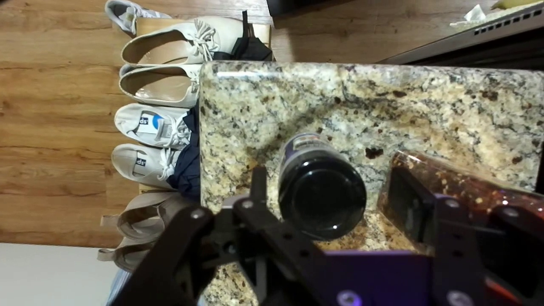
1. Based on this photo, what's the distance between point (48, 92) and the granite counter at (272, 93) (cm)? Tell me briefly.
About 117.5 cm apart.
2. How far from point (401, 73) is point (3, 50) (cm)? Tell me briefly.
It comes to 136.6 cm.
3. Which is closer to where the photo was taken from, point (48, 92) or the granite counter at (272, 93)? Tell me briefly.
The granite counter at (272, 93), by the look of it.
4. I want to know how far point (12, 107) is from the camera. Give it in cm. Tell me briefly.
About 111.8 cm from the camera.
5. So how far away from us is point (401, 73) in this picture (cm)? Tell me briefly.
Its depth is about 24.6 cm.
